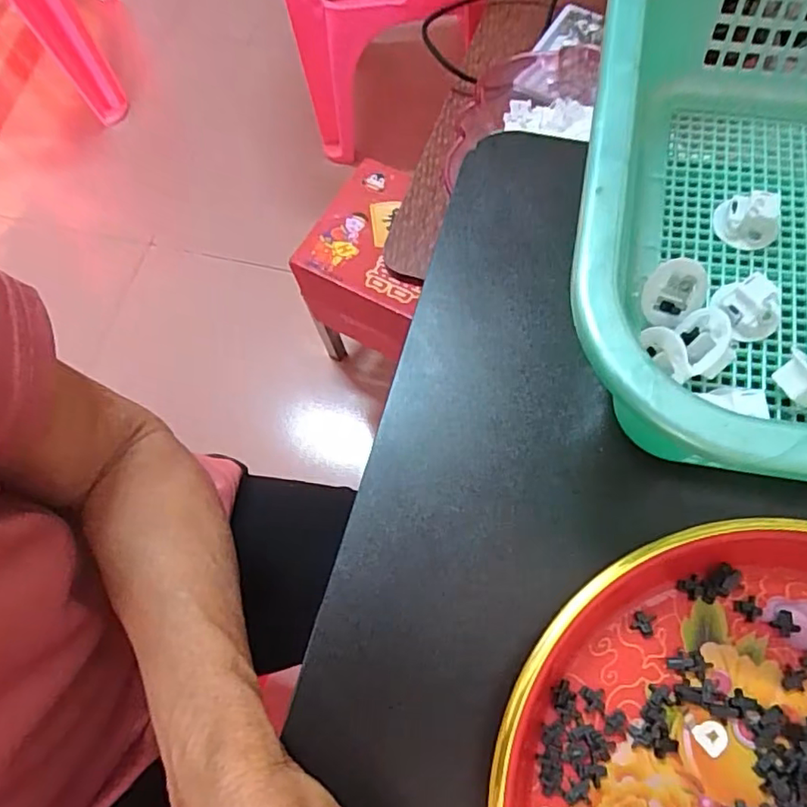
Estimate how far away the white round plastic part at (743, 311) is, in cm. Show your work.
Opposite edges: (730, 283), (768, 337)
Real size ~ 3.2 cm
Size in pixels = sqrt((768 - 730)**2 + (337 - 283)**2) = 66 px
Focal length ~ 590 px
Depth = focal length * real size / size in pixels = 590 * 3.2 / 66 = 28.6 cm
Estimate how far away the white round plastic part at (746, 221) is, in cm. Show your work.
Opposite edges: (711, 222), (780, 221)
Real size ~ 3.5 cm
Size in pixels = sqrt((780 - 711)**2 + (222 - 221)**2) = 69 px
Depth = focal length * real size / size in pixels = 590 * 3.5 / 69 = 29.9 cm
